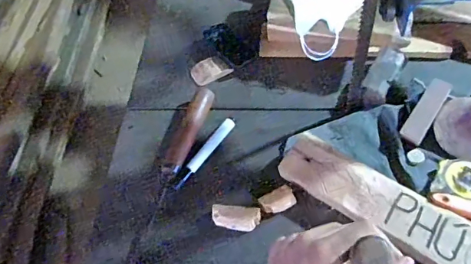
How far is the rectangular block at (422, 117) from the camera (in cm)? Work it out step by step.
Edge pixels: (443, 81), (406, 143)
Real size ≈ 10.4 cm
Size in pixels = √((443 − 406)² + (143 − 81)²) = 72 px
Focal length ≈ 440 px
Distance = focal length × real size ÷ size in pixels = 440 × 10.4 ÷ 72 = 63.6 cm
